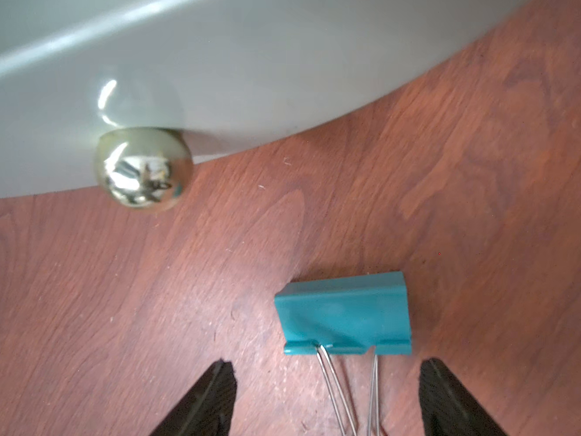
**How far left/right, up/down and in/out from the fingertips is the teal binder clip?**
The teal binder clip is 0.7 cm right, 0.5 cm up and 2.2 cm forward.

